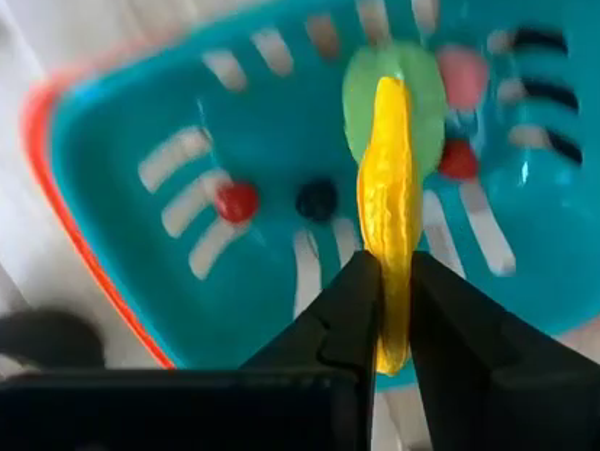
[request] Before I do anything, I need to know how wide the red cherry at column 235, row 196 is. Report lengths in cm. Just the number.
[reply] 2.4
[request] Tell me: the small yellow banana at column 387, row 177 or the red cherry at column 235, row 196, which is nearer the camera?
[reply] small yellow banana
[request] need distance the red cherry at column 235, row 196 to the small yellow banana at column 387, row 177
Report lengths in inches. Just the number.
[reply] 6.8
